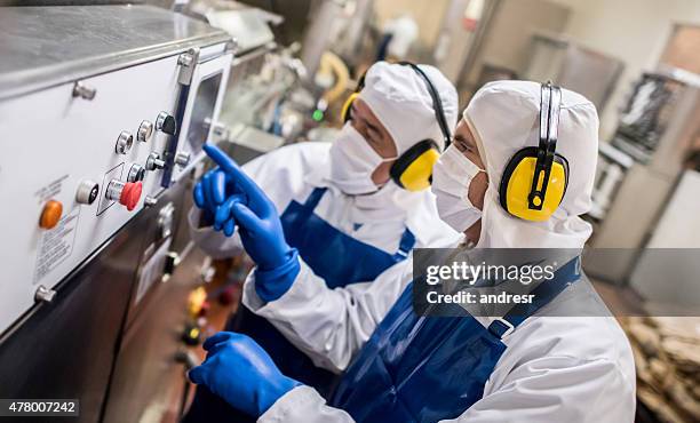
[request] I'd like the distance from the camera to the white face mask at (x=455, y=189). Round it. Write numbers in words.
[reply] one hundred four centimetres
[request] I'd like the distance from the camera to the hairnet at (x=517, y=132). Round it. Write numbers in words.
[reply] ninety-five centimetres
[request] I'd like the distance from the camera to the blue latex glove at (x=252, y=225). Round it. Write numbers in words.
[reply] one hundred ten centimetres
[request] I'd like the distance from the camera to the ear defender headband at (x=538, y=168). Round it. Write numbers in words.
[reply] ninety-one centimetres
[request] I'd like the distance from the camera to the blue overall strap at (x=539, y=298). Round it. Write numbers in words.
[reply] ninety-five centimetres
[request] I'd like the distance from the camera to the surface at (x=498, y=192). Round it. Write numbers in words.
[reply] ninety-six centimetres
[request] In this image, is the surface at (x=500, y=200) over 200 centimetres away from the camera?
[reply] no
